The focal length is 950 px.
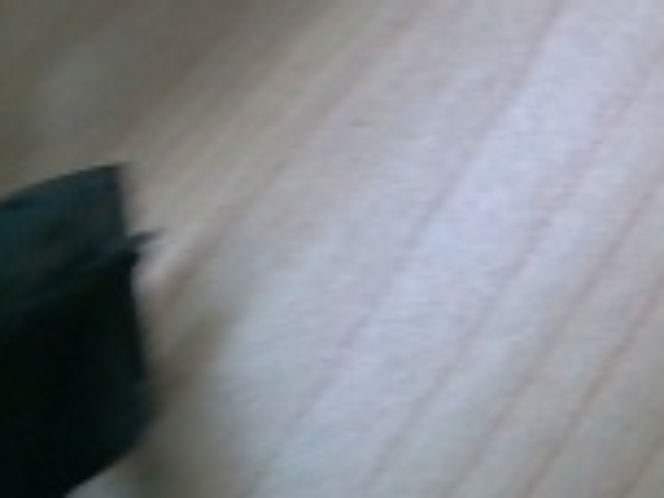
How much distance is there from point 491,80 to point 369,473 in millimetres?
49

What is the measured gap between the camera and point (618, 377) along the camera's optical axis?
0.331 ft

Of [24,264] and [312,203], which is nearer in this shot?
[24,264]

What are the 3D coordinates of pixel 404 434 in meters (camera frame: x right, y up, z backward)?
(0.008, -0.020, -0.102)

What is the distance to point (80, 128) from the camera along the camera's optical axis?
12.1 cm

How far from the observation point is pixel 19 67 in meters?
0.125

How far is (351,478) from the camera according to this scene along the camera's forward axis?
10.2cm

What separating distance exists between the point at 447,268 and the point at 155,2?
0.174 feet

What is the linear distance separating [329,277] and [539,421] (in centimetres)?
2.8

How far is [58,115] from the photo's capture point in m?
0.122

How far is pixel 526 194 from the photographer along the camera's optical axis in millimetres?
110

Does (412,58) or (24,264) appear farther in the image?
(412,58)

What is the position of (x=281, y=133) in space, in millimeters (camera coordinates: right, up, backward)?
(-6, 14, -117)

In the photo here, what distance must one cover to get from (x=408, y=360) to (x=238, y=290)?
0.069 feet

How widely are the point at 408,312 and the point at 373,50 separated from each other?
0.035 m

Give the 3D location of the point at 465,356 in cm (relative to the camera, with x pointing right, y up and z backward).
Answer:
(1.5, -1.2, -10.4)

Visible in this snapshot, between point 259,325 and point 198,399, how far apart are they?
1.0cm

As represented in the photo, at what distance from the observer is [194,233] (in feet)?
0.374

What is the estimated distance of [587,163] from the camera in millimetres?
110

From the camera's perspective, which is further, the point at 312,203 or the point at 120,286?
the point at 312,203

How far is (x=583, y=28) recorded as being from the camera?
0.116 meters
